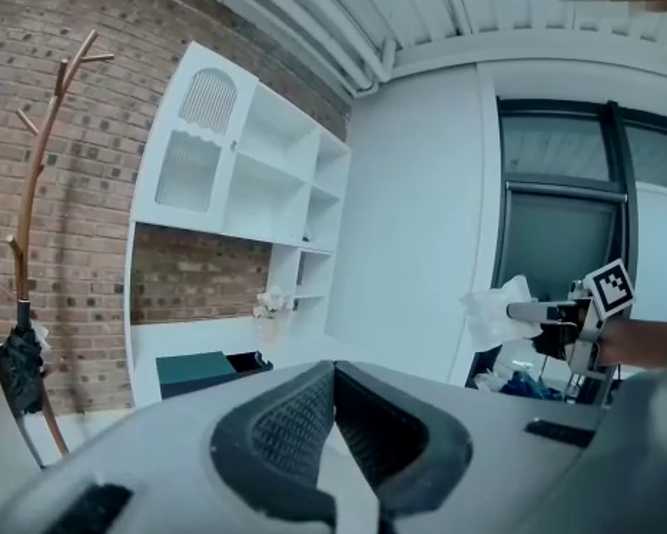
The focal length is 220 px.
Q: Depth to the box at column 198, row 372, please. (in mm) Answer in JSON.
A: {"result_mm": 578}
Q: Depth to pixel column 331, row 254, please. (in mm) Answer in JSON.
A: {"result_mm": 1255}
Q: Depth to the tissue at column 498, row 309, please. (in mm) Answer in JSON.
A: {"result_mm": 300}
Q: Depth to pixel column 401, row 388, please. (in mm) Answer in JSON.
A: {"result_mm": 81}
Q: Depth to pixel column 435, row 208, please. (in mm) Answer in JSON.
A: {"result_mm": 1216}
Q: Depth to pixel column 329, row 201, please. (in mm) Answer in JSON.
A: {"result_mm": 1268}
